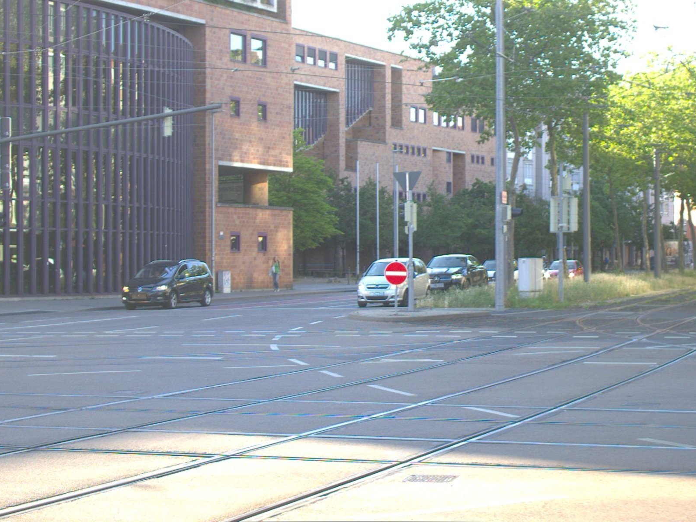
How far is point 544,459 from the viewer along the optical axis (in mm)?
11908

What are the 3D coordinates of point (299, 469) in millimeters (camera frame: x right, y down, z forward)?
(-374, 1590, 11455)

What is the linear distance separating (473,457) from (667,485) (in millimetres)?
2072

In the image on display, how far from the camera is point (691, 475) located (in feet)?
35.6

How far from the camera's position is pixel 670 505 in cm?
956

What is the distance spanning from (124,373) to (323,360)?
161 inches

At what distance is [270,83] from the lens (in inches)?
2966

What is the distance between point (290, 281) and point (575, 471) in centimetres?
6321

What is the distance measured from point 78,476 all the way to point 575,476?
371 centimetres

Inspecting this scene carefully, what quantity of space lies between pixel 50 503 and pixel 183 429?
4.44m

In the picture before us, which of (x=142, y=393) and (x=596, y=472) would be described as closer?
(x=596, y=472)

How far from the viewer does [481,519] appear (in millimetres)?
9173

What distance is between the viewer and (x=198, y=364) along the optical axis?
2350cm

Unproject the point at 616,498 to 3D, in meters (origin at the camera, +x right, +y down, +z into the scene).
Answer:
(1.77, 1.55, 9.82)

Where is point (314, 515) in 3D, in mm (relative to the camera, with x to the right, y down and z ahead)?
(-212, 1588, 9366)

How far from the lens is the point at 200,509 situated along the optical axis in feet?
31.5

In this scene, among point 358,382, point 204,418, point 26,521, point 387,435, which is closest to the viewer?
point 26,521

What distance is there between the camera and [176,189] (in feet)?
213

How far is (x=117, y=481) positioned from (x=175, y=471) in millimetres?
705

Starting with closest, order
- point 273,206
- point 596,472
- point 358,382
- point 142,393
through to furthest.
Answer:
1. point 596,472
2. point 142,393
3. point 358,382
4. point 273,206

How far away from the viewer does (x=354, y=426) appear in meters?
14.4

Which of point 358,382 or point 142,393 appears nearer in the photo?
point 142,393

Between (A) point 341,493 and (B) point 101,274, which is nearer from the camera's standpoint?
(A) point 341,493
